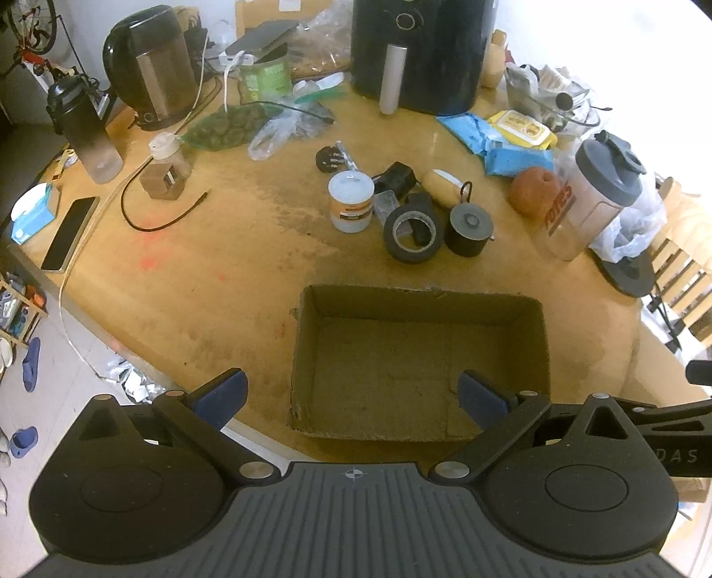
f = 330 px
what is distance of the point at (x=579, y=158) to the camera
28.3cm
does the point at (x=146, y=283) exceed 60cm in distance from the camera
No
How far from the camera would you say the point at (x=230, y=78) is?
63.1cm
